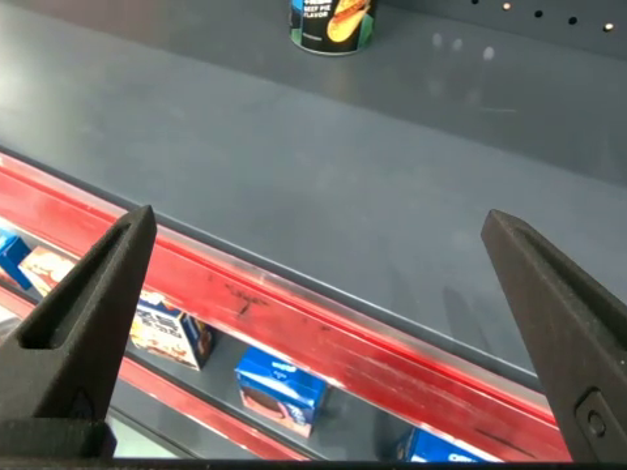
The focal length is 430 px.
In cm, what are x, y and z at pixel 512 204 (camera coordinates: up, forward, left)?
(1.4, 20.4, -9.3)

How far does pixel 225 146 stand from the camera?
0.215 m

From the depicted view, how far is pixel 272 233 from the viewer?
0.601 feet

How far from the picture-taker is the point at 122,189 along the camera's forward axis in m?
0.195

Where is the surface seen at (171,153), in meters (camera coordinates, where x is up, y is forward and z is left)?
(0.041, 0.210, 0.071)

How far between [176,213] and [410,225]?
4.09 inches

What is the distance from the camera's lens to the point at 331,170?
0.208m

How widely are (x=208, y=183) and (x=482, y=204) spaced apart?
0.419 feet

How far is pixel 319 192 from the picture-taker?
198mm

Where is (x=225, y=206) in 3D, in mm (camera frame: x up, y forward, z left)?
(13, 191, 40)

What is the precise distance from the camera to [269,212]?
0.190 m

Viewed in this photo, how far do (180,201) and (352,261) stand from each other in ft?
0.268

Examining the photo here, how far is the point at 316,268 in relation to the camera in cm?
17.4

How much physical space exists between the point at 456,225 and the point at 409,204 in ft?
0.073

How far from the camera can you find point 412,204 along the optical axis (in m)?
0.197

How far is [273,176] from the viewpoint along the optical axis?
0.666ft

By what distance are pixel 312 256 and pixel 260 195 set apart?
1.59 inches
